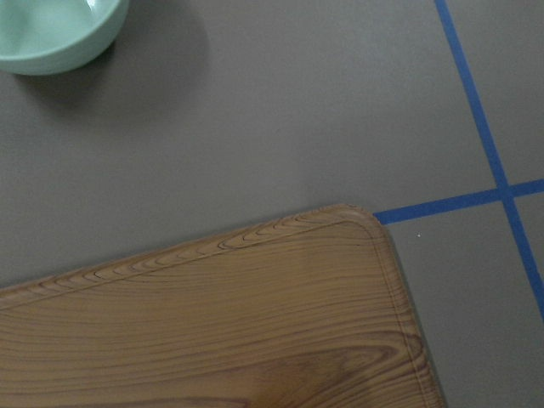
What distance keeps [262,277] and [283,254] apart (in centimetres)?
2.1

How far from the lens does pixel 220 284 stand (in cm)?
25.8

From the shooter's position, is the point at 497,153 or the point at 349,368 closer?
the point at 349,368

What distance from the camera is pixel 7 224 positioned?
266mm

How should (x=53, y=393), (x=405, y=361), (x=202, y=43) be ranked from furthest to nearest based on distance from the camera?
1. (x=202, y=43)
2. (x=405, y=361)
3. (x=53, y=393)

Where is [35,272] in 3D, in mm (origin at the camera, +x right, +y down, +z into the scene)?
(-157, 44, 260)

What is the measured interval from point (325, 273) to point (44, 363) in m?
0.182

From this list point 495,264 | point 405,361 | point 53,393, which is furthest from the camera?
point 495,264

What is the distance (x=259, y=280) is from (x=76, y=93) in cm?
19.1

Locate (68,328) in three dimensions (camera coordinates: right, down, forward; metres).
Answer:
(-0.126, 0.075, 0.244)

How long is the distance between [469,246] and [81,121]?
0.297 metres

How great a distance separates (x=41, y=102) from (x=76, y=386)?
0.647ft

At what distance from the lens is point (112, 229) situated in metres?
0.271

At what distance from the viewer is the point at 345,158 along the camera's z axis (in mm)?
297

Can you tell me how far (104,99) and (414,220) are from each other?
0.245 metres

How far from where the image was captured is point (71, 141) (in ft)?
0.927

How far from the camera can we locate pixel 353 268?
0.268 meters

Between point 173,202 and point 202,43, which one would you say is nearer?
point 173,202

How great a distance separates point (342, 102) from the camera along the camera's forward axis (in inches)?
12.17

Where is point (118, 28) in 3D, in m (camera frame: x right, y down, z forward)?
(-0.106, -0.123, 0.272)

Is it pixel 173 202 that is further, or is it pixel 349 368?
pixel 173 202

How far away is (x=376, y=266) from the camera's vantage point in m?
0.270

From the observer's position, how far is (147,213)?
0.275 m
